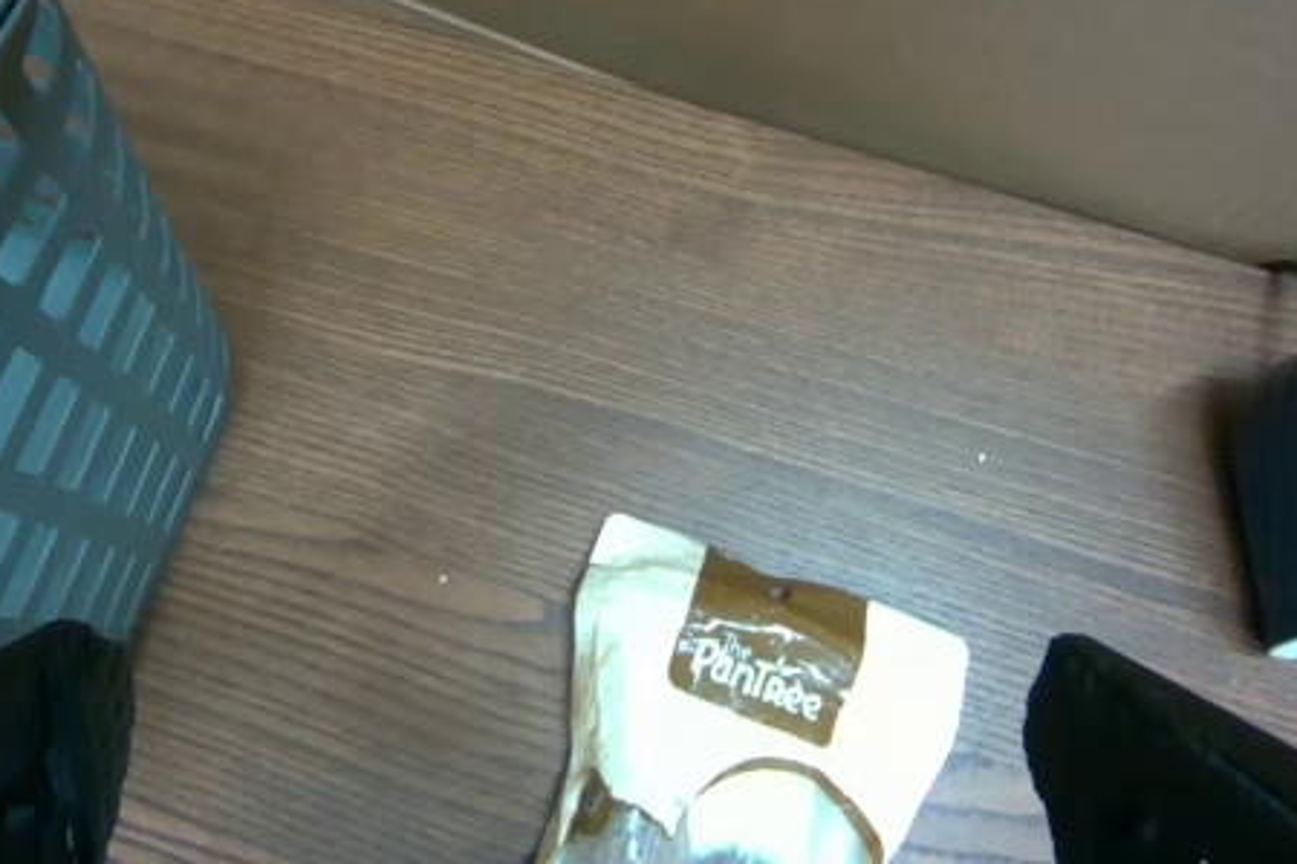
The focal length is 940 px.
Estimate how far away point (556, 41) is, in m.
0.495
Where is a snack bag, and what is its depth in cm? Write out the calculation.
Position in the image: (769, 692)
Edge pixels: (572, 687), (950, 741)
Apparent size = sqrt((950 - 572)^2 + (741 - 687)^2) = 382 px
Actual size: about 14.8 cm
Depth = focal length * actual size / apparent size = 940 * 14.8 / 382 = 36.4 cm
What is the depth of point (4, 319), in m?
0.209
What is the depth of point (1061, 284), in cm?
44.3
